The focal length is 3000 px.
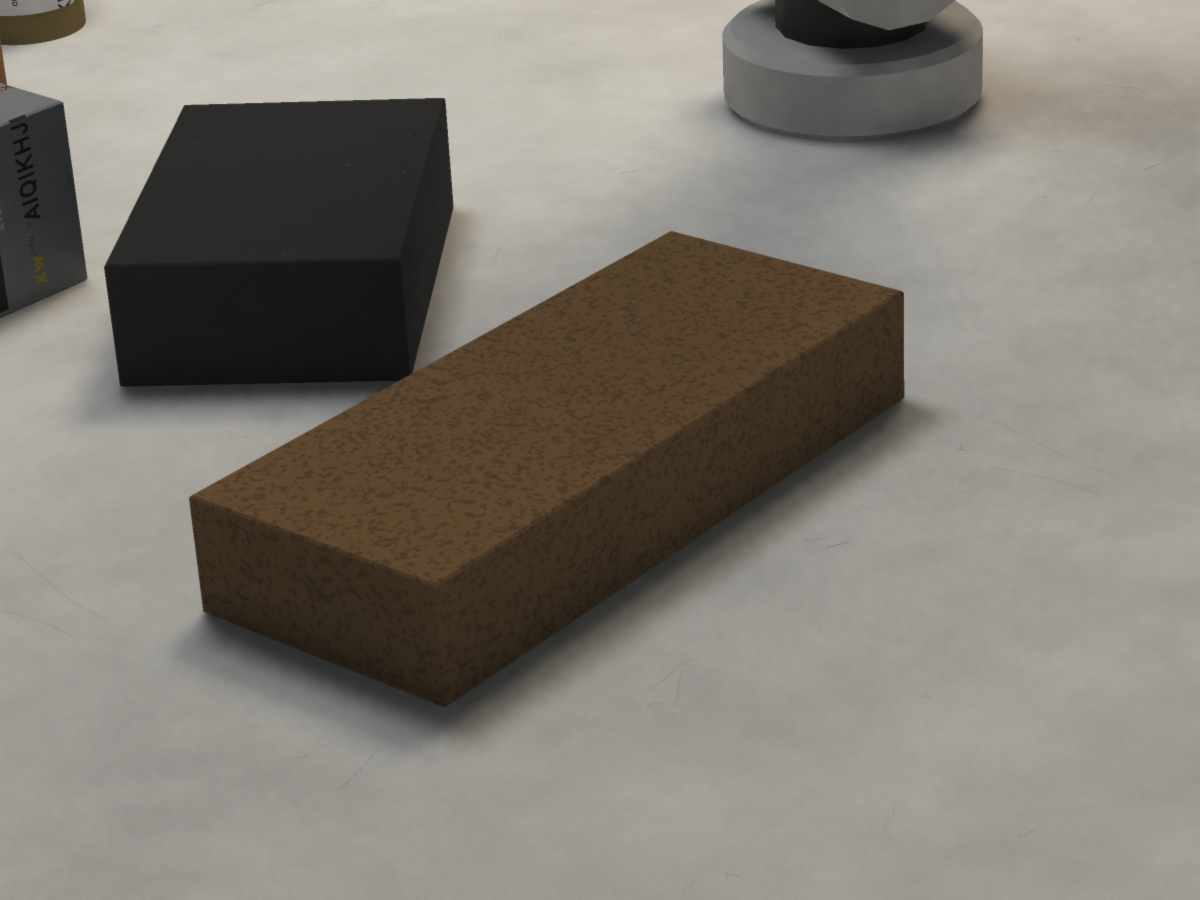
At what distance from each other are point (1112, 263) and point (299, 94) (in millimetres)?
409

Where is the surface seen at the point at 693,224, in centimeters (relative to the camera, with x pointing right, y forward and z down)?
(3.8, 121.9, -9.2)

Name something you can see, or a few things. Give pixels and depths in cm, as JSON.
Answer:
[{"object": "box", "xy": [546, 462], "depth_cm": 94.4}]

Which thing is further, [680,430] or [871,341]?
[871,341]

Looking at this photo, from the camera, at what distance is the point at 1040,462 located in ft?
3.344

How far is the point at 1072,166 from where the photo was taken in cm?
125.4

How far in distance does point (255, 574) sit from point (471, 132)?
0.435 meters

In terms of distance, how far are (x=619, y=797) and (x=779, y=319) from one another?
23.7 cm

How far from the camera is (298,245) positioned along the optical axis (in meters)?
1.093

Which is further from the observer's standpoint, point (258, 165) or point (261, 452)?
point (258, 165)

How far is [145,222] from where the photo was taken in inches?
44.07

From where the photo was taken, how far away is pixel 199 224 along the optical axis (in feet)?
3.659

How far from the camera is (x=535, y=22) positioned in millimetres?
1452

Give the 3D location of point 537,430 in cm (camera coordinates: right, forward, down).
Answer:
(-2.0, 96.4, -0.6)

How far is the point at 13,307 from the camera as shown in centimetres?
117.2

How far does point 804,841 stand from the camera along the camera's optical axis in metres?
0.826

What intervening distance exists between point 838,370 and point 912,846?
24.5 cm

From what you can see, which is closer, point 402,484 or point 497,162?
point 402,484
